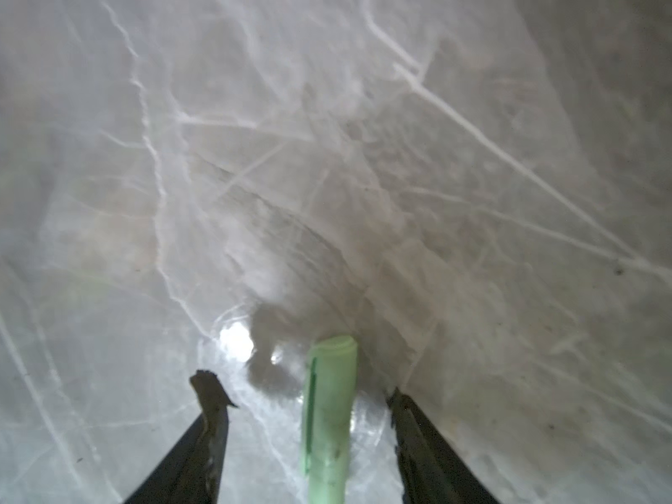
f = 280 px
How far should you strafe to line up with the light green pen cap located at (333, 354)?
9 millimeters right

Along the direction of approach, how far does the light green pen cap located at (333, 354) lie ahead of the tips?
8 millimeters

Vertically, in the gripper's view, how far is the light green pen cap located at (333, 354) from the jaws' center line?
16 millimeters up

